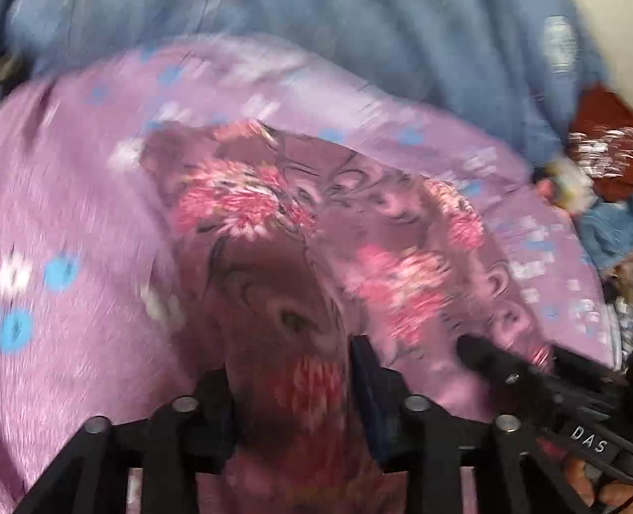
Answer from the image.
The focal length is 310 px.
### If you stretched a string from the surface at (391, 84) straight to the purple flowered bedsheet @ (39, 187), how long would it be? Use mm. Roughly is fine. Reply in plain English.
The distance is about 381 mm.

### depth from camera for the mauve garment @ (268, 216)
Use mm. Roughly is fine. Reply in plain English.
Looks like 123 mm.

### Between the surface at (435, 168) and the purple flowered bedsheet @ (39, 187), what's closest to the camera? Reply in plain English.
Going with the purple flowered bedsheet @ (39, 187).

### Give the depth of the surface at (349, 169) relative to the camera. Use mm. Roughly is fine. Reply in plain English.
That's 180 mm.

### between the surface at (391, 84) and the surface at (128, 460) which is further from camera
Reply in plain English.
The surface at (391, 84) sits farther back.

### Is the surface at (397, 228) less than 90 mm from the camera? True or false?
False.

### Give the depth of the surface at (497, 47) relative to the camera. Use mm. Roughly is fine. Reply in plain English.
The depth is 329 mm.

